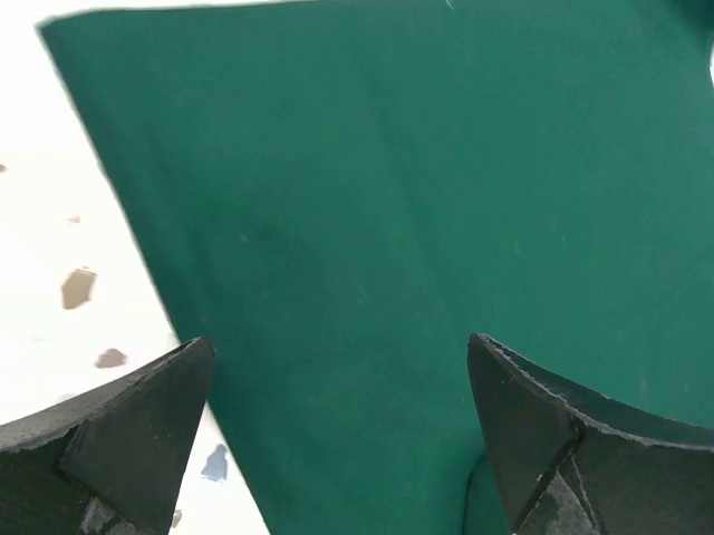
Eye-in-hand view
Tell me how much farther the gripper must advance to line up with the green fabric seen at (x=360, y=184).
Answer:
127 mm
